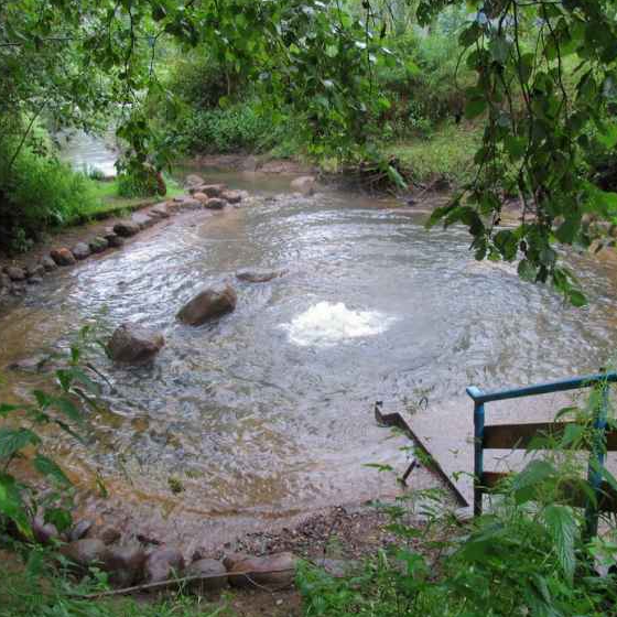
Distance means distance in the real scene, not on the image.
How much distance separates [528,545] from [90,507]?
344 cm

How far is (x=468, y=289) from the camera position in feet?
27.7

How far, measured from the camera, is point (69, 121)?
9.12 metres

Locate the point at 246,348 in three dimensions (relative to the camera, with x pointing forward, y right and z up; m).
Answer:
(6.86, -0.76, -0.49)

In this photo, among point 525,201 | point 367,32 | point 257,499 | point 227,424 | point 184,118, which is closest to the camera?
point 525,201

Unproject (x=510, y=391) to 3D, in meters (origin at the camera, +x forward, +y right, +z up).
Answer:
(2.80, 1.02, -0.42)

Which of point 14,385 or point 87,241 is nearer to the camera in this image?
point 14,385

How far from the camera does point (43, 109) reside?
9.01 meters

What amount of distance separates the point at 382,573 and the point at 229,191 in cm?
1546

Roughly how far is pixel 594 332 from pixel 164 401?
16.8 feet

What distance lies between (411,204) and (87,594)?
1343cm

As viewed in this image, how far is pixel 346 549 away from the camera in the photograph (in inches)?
134

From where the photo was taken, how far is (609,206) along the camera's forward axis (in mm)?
1471

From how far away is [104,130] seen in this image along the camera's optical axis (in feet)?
31.7

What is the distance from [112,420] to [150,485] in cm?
115

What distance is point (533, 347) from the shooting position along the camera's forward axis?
6455 mm

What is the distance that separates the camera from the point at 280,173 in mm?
20504

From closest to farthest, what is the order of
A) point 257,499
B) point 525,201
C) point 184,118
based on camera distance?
1. point 525,201
2. point 184,118
3. point 257,499

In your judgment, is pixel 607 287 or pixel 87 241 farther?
pixel 87 241

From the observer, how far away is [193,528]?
391cm

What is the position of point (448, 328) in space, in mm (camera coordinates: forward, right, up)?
(7147, 1800, -262)

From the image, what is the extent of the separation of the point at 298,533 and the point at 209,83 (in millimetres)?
25079

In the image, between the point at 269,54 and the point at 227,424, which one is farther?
the point at 227,424
